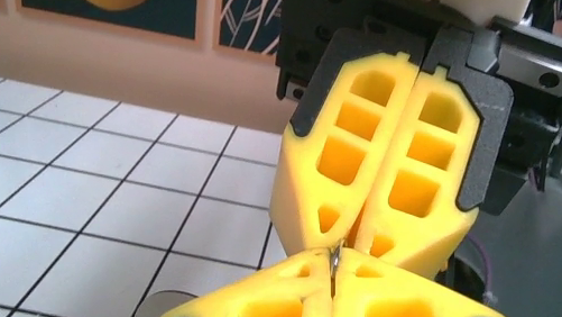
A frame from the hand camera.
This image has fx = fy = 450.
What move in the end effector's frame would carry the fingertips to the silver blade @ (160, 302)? left: 15.7 cm, down: 28.1 cm, forward: 22.6 cm
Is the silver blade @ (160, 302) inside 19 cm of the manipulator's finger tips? nope
